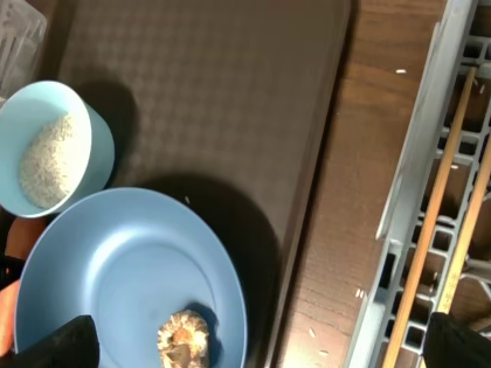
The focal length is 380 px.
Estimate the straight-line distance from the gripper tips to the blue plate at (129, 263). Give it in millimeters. 264
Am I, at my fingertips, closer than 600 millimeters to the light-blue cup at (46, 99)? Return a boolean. true
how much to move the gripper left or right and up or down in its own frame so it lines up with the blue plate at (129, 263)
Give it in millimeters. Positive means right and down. -119, 110
